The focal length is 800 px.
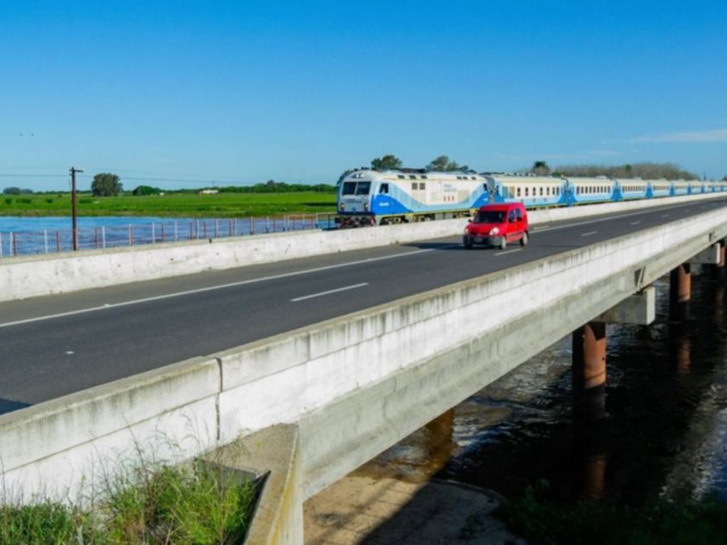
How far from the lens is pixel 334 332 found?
8223mm

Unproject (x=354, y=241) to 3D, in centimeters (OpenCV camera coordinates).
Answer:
(-33, -116, 3033)

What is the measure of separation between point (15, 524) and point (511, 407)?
52.3 ft

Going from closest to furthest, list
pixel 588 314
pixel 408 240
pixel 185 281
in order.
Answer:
1. pixel 588 314
2. pixel 185 281
3. pixel 408 240

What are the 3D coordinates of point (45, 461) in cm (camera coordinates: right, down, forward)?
(-207, 124, 537)

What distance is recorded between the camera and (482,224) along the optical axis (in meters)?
29.7

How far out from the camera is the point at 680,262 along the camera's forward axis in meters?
26.3

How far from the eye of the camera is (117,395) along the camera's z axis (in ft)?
19.1

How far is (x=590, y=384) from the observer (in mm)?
18631

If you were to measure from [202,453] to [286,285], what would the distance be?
1244 centimetres

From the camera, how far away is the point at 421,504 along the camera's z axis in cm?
1310

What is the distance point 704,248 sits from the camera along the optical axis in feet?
110

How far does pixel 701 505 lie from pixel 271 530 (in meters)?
9.22

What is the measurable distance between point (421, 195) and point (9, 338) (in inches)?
1361

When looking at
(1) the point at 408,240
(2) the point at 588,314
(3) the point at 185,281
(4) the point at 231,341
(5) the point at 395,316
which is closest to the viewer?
(5) the point at 395,316

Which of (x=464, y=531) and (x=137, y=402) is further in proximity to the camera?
(x=464, y=531)

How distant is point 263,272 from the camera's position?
21.9 metres

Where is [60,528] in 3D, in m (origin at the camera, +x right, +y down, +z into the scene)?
(-1.86, 1.57, 5.04)

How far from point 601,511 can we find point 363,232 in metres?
20.4

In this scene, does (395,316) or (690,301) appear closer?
(395,316)

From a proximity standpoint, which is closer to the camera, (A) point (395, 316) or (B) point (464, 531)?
(A) point (395, 316)

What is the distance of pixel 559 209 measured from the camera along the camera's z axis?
171ft

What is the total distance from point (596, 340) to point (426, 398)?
10215 millimetres
